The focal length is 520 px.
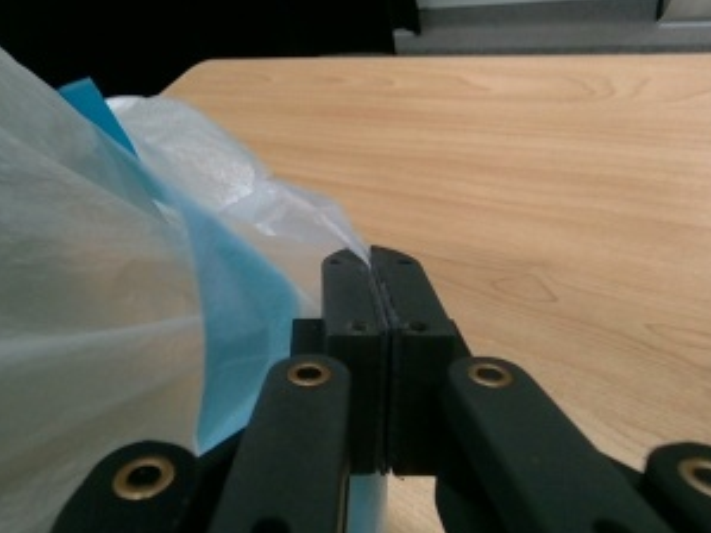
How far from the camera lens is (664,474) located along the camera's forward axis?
57 mm

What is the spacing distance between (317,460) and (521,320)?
20.6 cm

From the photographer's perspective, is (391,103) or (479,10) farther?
(479,10)

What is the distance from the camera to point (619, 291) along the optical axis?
0.793 feet

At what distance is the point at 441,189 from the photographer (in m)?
0.322

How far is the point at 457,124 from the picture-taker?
14.28 inches

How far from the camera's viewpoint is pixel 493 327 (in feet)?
0.810

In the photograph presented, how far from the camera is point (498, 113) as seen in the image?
1.175 ft

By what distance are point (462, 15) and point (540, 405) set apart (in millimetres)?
1956

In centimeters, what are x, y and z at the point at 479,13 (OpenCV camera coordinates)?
(41.1, -84.8, 174.3)

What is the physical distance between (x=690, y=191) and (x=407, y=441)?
0.831ft

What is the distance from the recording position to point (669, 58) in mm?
345

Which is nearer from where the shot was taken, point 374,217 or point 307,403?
point 307,403

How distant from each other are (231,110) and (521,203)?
0.305 metres

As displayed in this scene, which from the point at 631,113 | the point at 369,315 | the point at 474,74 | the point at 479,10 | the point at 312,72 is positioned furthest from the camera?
the point at 479,10

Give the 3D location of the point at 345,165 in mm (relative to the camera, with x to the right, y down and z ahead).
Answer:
(-7, -72, 367)

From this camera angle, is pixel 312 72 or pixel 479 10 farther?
pixel 479 10

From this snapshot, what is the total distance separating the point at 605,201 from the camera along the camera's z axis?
0.918 ft

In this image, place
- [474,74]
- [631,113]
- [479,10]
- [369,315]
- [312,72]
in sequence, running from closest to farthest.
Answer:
[369,315] → [631,113] → [474,74] → [312,72] → [479,10]

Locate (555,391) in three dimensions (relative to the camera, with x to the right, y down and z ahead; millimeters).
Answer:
(82, 51, 218)

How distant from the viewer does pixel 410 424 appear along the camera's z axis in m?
0.082

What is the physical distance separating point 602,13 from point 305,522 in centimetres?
183.2
